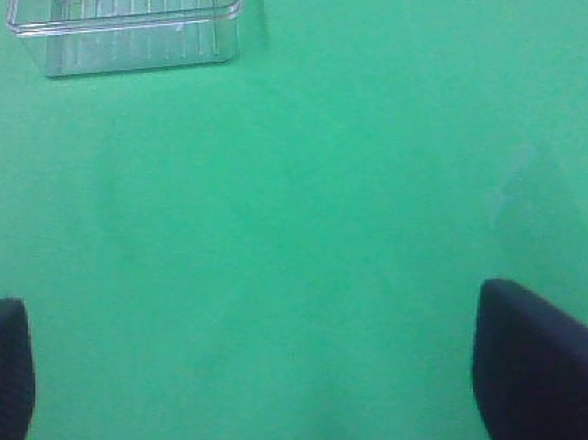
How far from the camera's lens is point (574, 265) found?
0.36 meters

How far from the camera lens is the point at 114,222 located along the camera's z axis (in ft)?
1.22

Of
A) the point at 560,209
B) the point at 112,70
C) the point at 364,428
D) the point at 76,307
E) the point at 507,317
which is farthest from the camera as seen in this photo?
the point at 112,70

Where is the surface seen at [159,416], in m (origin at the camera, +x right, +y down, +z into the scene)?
(-0.062, 0.089, 0.326)

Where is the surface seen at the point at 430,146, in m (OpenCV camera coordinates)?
(0.076, -0.042, 0.399)

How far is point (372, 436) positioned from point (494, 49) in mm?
245

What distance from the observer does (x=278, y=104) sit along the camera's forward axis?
1.355 feet

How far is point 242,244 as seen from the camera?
1.207 ft

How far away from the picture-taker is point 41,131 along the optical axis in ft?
1.32

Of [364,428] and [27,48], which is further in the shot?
[27,48]

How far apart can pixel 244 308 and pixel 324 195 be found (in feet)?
0.25

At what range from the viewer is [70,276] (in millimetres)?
358

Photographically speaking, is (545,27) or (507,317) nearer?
(507,317)

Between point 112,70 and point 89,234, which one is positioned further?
point 112,70

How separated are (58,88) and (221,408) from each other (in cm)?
21.8

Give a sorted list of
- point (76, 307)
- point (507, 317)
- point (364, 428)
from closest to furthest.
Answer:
point (507, 317) < point (364, 428) < point (76, 307)

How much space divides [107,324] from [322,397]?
109 mm

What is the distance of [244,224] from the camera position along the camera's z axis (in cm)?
37.3

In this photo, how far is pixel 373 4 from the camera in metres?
0.45

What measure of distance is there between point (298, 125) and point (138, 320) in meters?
0.14

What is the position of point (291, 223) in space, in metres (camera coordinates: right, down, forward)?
(-0.002, 0.002, 0.374)

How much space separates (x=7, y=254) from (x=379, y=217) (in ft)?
0.65

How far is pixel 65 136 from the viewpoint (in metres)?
0.40
